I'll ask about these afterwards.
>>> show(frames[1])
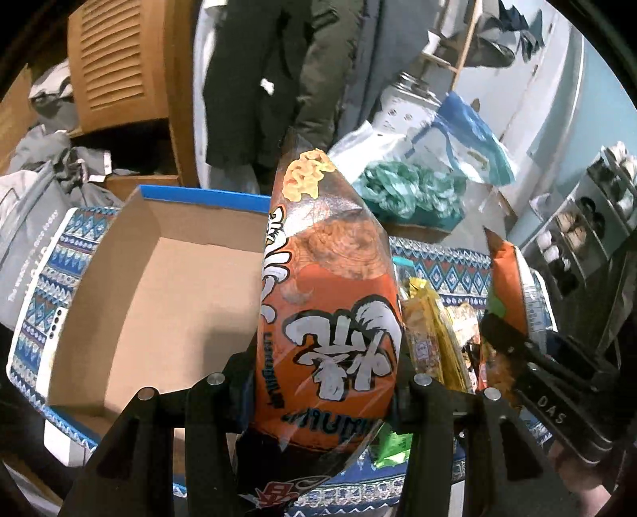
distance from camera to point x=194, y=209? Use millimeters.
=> 289
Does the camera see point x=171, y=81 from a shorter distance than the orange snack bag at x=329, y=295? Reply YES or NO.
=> NO
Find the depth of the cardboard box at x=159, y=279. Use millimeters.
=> 304
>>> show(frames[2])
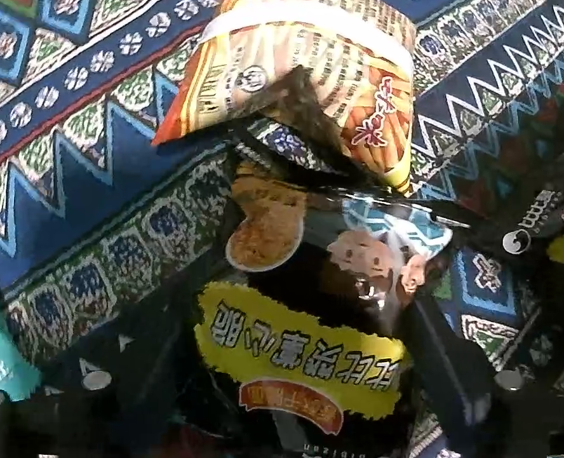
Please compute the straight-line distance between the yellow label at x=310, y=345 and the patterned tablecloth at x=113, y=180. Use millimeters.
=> 81
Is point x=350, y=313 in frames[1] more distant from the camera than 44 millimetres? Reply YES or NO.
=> YES
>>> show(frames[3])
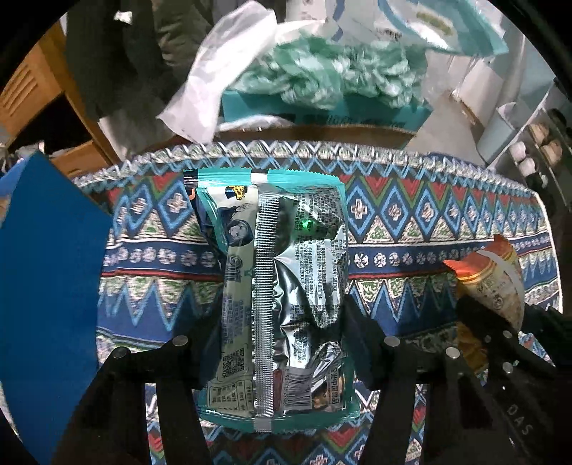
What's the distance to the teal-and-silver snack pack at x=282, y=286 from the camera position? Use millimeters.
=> 103
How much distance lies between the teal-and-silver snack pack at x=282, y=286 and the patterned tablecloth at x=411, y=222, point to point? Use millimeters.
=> 136
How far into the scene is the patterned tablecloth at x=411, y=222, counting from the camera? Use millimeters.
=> 169
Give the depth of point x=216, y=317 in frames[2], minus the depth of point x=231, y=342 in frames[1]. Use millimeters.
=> -180
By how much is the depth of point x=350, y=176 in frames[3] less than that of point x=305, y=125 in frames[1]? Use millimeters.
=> 277
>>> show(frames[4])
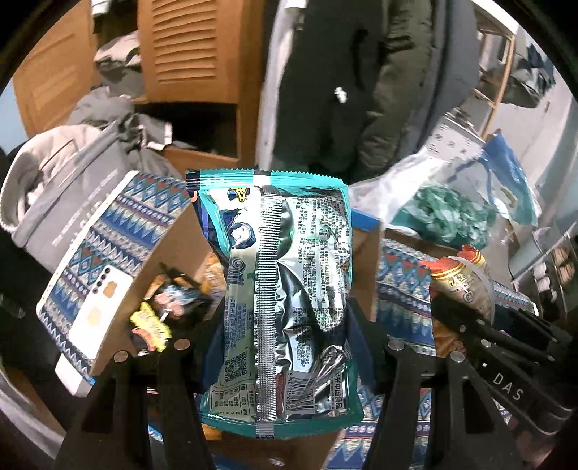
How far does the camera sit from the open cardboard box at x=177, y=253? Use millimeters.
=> 246
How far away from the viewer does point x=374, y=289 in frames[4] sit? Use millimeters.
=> 204
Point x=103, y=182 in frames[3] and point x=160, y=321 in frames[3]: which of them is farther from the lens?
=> point x=103, y=182 in frames[3]
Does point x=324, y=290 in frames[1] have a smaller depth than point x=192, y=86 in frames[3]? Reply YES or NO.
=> YES
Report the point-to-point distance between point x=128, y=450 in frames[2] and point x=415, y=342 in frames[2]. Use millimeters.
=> 73
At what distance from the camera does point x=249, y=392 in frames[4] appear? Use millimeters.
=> 87
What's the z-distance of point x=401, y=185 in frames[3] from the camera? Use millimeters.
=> 170
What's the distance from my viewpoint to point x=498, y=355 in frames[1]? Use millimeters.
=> 121
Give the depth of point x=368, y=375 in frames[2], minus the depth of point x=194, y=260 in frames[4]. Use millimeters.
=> -201
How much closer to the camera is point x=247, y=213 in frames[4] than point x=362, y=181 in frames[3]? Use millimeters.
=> 62
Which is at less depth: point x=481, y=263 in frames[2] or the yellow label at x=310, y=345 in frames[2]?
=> yellow label at x=310, y=345 in frames[2]
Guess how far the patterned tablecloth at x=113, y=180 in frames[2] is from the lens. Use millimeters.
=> 120
